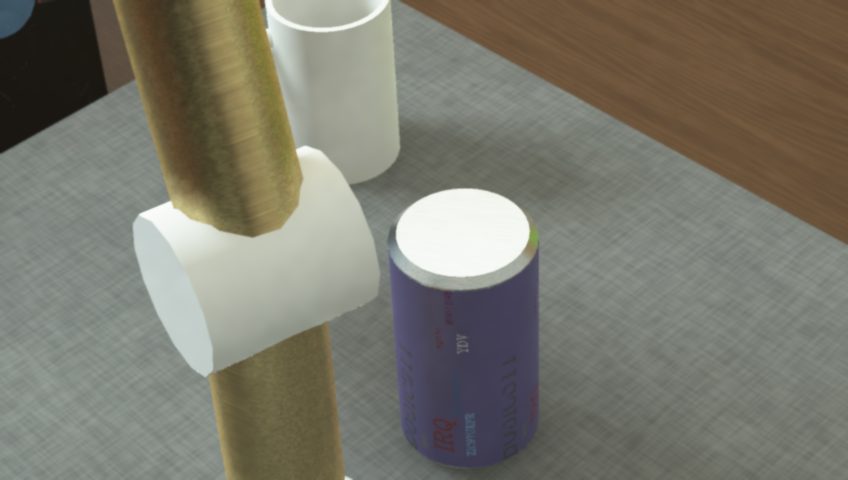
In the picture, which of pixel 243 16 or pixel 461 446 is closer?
pixel 243 16

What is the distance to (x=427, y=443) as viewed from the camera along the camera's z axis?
84.1cm

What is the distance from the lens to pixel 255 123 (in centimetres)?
62.7

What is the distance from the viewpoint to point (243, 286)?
2.091 feet

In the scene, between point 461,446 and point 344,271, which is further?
point 461,446

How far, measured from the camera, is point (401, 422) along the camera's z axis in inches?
33.90

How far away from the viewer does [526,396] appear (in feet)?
2.722

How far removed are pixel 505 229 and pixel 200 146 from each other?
20.1 cm

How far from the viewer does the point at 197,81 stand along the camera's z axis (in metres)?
0.614

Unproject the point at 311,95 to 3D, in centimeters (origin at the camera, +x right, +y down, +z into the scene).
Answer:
(-6.0, -7.7, 97.0)

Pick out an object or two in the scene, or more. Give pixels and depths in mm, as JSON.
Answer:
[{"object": "can", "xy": [466, 326], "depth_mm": 782}]

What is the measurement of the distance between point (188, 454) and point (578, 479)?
0.608 ft

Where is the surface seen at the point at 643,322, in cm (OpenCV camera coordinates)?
(11.1, 4.2, 91.7)

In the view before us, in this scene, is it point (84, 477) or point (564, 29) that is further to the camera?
point (564, 29)

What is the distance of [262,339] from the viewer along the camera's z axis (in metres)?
0.653

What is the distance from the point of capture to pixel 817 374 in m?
0.884

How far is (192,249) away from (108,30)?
1728 millimetres

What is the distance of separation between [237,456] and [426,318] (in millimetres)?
114
